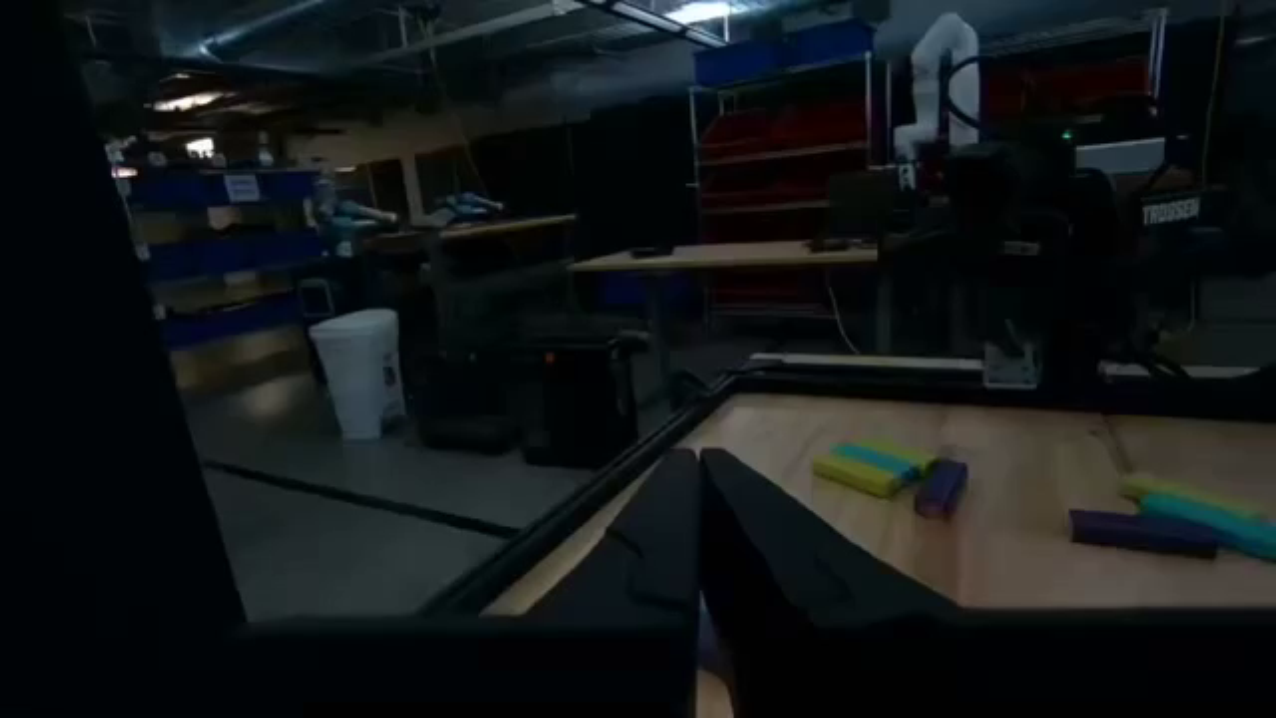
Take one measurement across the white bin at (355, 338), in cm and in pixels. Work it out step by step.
Physical size ~ 35.4 cm
Edge pixels: (329, 386), (397, 363)
Apparent size = sqrt((397 - 329)**2 + (386 - 363)**2) = 72 px
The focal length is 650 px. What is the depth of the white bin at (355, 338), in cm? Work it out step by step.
Distance = focal length * physical size / apparent size = 650 * 35.4 / 72 = 319.6 cm
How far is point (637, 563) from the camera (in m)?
0.066
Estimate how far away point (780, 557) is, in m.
0.067
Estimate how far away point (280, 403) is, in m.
4.197
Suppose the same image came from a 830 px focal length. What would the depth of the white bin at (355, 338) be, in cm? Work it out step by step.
Distance = focal length * physical size / apparent size = 830 * 35.4 / 72 = 408.1 cm
